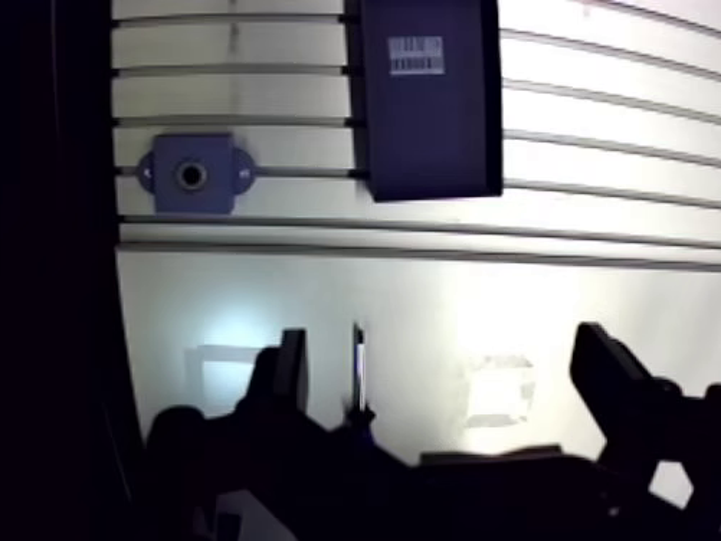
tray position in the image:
(x=431, y=95)
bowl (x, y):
bowl not found
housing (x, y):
(x=192, y=174)
